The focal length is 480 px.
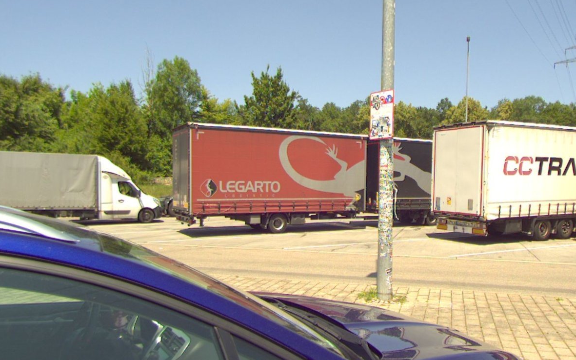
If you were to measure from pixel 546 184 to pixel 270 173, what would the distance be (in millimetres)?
10315

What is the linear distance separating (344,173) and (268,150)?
364 centimetres

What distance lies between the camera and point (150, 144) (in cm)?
3934

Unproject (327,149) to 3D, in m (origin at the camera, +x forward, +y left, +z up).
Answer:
(20.18, -1.67, 1.24)

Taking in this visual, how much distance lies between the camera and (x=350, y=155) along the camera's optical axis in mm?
20692

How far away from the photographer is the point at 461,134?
16.2 meters

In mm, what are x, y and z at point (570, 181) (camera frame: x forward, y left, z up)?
(17517, -10724, -52)

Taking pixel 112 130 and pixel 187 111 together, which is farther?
pixel 187 111

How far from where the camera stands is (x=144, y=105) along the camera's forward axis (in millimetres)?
46159

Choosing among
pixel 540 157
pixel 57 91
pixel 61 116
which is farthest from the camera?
pixel 57 91

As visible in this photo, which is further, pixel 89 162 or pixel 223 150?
pixel 89 162

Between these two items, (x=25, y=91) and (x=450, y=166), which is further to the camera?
(x=25, y=91)

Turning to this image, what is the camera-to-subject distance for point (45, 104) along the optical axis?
150 ft

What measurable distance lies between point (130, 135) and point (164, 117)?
4.37 metres

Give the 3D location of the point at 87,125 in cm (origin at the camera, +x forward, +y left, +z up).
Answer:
(4082, 1626, 420)

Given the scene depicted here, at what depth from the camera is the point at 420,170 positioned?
22.5 meters

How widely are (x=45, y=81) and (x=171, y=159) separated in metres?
38.5

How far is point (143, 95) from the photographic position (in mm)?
49690

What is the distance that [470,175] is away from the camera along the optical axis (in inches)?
622

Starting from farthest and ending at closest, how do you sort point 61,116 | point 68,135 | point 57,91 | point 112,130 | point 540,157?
point 57,91, point 61,116, point 68,135, point 112,130, point 540,157

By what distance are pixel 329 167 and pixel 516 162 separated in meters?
7.37

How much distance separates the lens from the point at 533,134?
54.2 ft

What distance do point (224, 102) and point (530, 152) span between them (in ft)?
104
